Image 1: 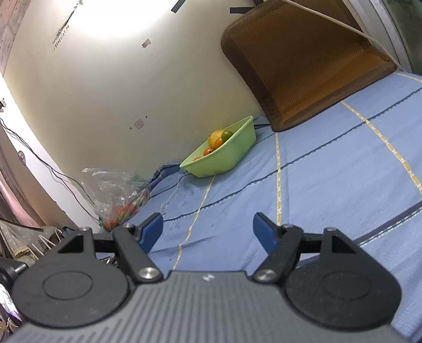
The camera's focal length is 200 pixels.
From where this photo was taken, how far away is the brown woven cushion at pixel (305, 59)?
0.383 meters
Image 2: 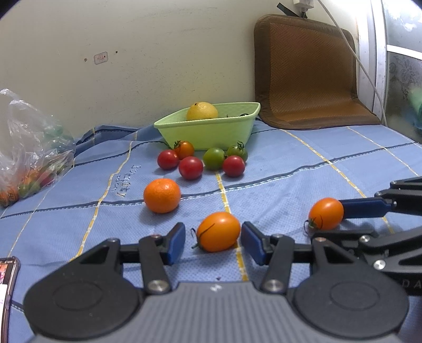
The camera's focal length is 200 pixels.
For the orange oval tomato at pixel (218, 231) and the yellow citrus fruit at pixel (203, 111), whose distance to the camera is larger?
the yellow citrus fruit
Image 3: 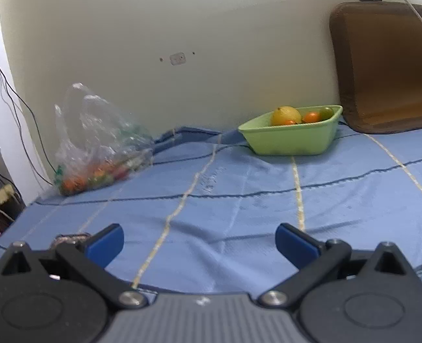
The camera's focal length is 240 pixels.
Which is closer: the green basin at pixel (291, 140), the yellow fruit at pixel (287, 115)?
the green basin
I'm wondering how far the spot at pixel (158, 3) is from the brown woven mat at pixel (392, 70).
0.547 meters
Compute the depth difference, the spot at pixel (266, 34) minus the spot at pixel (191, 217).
0.156 meters
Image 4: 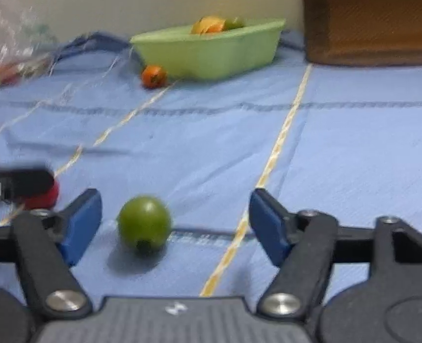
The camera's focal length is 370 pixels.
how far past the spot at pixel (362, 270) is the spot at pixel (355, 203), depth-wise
0.041 meters
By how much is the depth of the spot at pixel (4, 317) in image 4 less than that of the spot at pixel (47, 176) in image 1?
0.655 meters
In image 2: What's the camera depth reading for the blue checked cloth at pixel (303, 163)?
0.240 meters
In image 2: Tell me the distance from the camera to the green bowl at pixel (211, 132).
0.273 meters
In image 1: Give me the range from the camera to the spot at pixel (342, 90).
0.314 meters
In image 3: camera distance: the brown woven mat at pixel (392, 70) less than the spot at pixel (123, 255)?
no
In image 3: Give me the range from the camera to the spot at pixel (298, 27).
0.421 meters
